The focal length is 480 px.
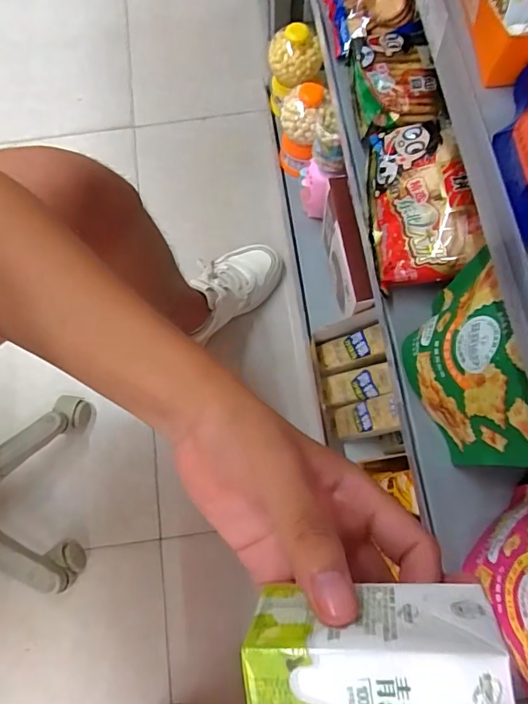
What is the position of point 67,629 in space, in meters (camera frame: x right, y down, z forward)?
(-0.303, 0.428, 0.740)

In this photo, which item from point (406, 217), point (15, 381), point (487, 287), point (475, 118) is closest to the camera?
point (475, 118)

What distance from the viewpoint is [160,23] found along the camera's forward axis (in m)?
1.12

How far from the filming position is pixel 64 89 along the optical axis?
3.763ft

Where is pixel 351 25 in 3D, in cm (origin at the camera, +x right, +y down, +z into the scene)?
(10.2, -37.8, 55.0)

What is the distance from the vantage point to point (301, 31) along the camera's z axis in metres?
0.75

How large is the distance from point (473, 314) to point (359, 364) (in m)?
0.30

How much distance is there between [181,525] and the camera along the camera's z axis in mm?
772

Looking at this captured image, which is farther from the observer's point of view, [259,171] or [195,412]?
[259,171]

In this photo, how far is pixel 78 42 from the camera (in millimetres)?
1132

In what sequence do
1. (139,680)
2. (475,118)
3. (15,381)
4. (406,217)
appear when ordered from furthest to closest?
(15,381)
(139,680)
(406,217)
(475,118)

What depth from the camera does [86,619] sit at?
2.443ft

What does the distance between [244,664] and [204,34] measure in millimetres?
1270

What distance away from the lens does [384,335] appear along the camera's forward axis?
24.79 inches

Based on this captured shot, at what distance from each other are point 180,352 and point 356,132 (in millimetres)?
378

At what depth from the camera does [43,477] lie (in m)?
0.81

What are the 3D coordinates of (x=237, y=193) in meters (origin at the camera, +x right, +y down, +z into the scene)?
(-0.052, -0.309, 0.928)

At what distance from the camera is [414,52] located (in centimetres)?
51.9

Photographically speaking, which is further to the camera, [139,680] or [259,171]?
[259,171]

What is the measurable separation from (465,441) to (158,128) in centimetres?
88.5

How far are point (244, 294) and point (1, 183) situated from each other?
1.769 feet

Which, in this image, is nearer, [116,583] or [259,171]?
[116,583]

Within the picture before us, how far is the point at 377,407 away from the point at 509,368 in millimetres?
292
